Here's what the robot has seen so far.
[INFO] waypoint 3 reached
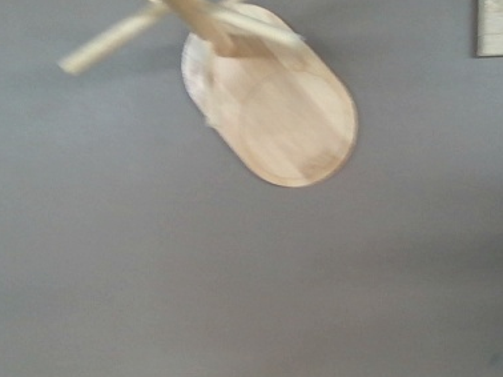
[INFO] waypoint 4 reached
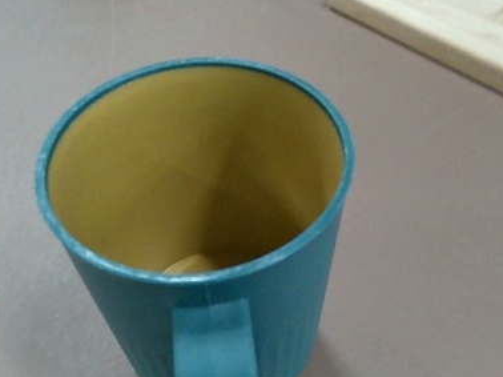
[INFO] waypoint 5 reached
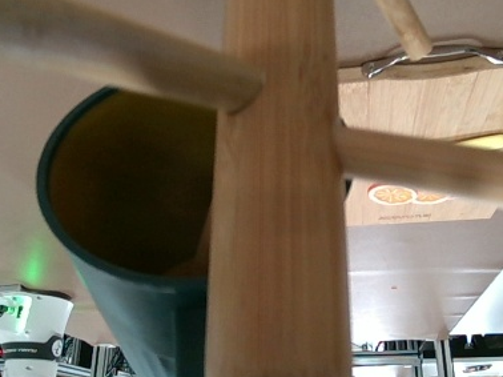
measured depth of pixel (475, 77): 438mm
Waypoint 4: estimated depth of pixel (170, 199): 192mm
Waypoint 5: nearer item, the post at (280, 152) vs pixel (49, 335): The post at (280, 152)
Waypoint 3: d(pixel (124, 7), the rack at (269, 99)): 190mm
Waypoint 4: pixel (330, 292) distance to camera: 230mm
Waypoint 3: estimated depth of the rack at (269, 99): 582mm
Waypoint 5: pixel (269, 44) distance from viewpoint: 100mm
